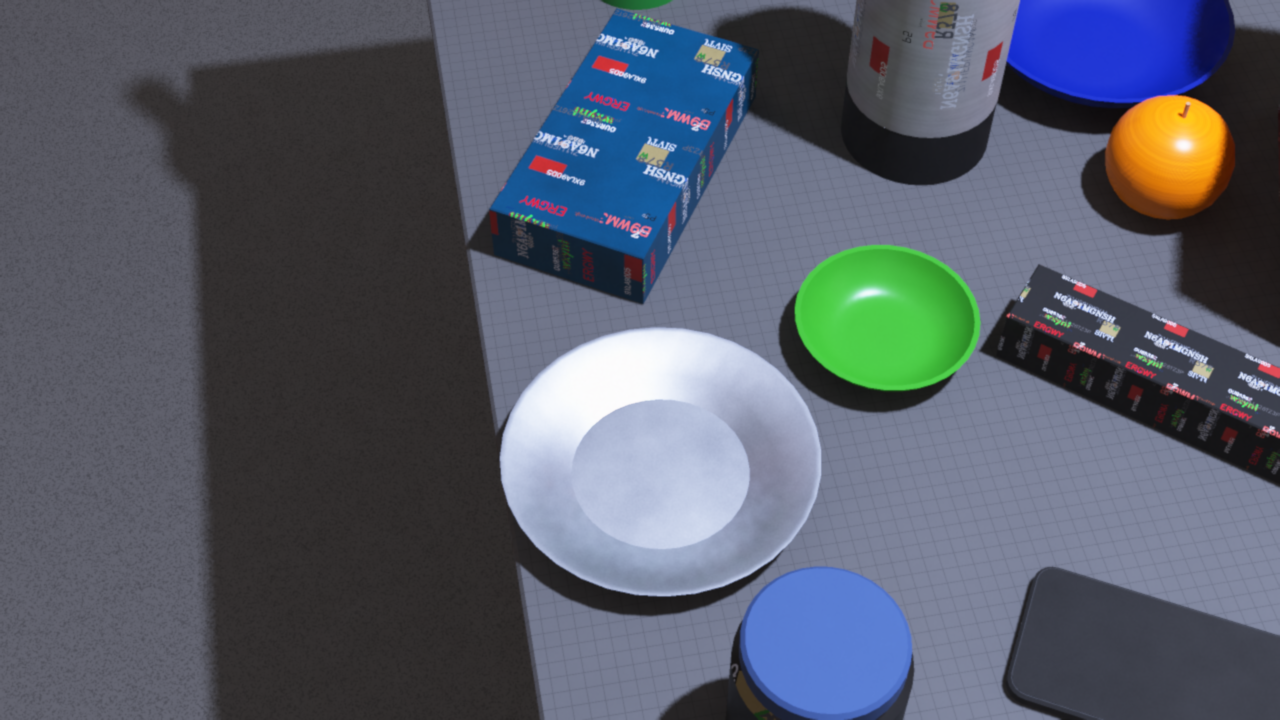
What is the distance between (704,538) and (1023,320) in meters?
0.205

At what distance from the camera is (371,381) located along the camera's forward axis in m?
1.817

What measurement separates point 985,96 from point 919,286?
0.115 metres

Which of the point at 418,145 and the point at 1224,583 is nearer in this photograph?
the point at 1224,583

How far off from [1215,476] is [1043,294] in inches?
5.05

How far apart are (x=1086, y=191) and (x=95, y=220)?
127.7 centimetres

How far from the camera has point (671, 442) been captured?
0.907 metres

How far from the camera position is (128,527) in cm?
171.2

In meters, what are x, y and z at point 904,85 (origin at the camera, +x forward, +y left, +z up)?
(0.960, -0.146, 0.151)

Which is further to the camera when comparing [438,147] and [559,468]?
[438,147]

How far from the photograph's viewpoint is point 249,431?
1.780 meters

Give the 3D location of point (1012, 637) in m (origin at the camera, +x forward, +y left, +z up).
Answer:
(0.844, -0.180, -0.134)

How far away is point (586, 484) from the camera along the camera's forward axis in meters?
0.892

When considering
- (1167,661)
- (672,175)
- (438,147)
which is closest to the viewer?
(1167,661)

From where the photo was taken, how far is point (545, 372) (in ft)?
3.001

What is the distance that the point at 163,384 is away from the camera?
1.815 meters

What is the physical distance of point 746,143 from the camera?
104.0 centimetres
